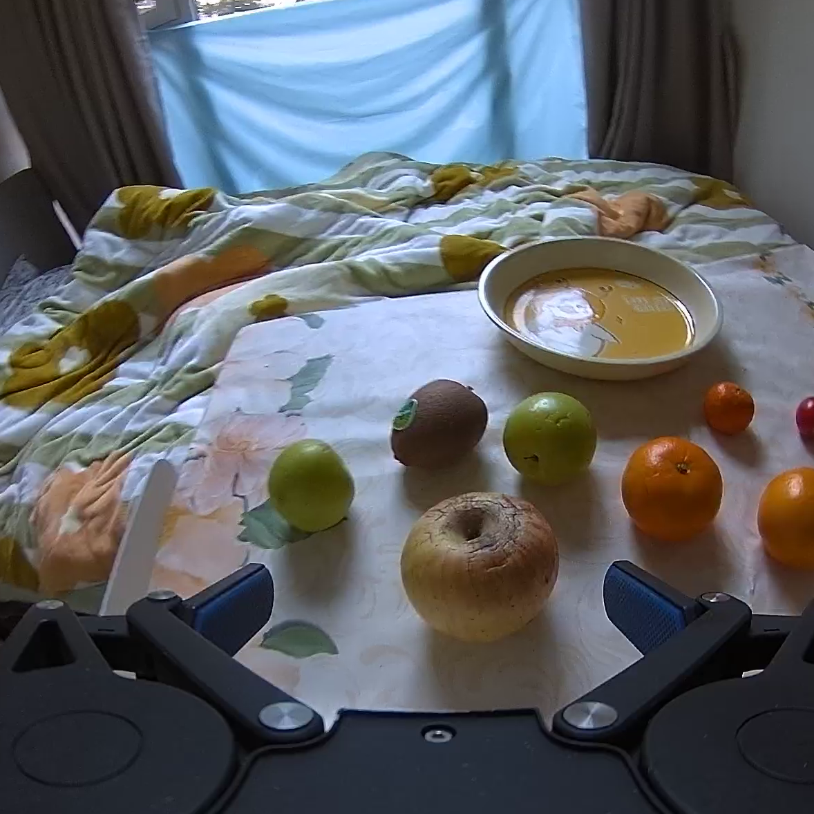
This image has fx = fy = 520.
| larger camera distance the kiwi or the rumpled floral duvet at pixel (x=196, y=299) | The rumpled floral duvet. |
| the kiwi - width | 0.048 metres. |
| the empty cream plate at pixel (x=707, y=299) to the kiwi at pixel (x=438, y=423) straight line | 0.254 metres. |
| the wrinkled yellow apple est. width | 0.069 metres. |
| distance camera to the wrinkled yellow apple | 0.203 metres. |
